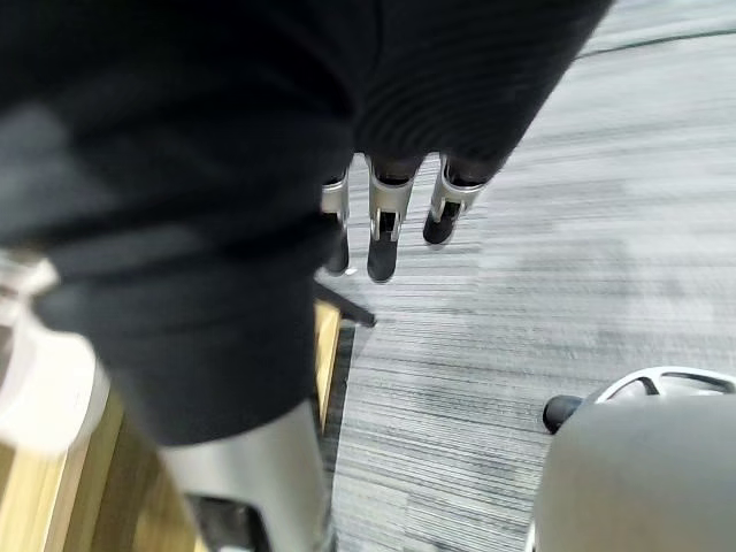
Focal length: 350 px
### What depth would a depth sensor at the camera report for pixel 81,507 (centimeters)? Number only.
26.3

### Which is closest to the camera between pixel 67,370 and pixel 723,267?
pixel 67,370

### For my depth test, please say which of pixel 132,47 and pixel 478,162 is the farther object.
pixel 478,162

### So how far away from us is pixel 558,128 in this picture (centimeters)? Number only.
57.6

